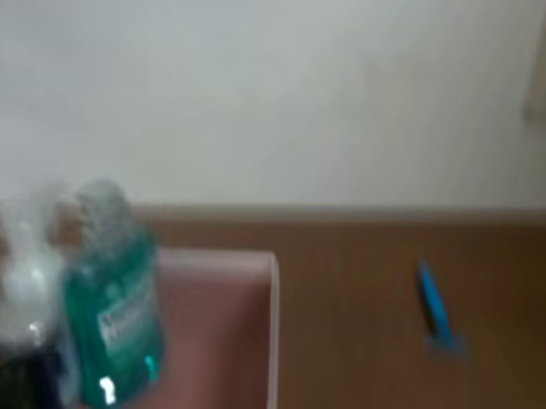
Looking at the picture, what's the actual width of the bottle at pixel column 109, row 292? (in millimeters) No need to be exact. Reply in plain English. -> Maybe 63 millimetres.
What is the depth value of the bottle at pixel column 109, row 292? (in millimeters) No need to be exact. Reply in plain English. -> 379 millimetres or so.
